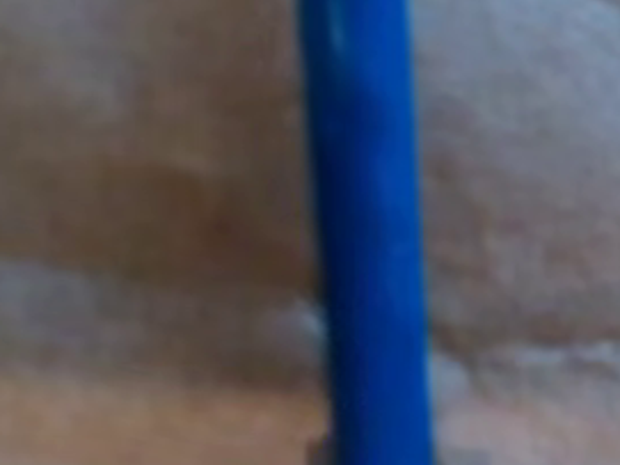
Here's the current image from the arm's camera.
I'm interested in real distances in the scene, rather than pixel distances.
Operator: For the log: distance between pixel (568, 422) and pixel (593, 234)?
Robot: 0.6 in
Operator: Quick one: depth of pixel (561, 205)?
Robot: 3.5 in
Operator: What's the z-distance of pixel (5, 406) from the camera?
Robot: 3.8 in
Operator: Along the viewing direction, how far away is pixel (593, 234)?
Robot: 3.6 in
